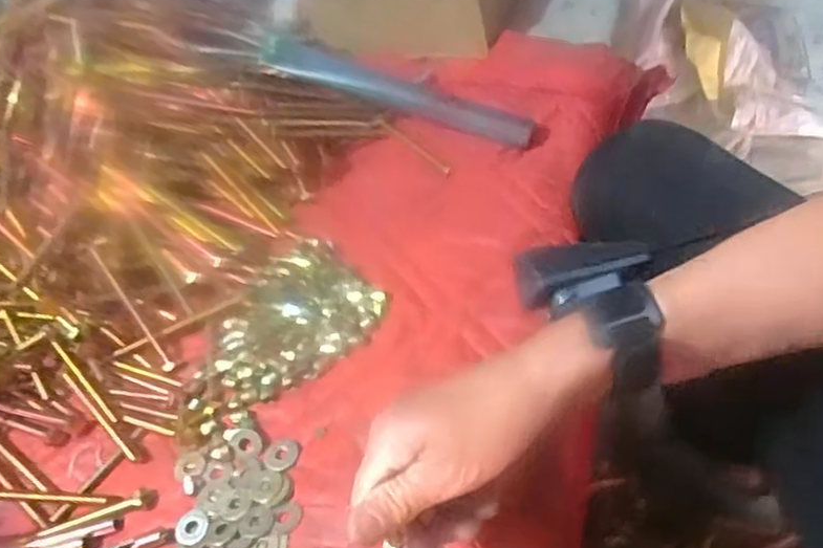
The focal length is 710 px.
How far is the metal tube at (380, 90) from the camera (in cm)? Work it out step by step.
Edge pixels: (259, 48), (535, 138)
Actual size ≈ 24.3 cm
Size in pixels = sqrt((535 - 259)^2 + (138 - 48)^2) = 290 px
Distance = focal length * actual size / size in pixels = 710 * 24.3 / 290 = 59.5 cm
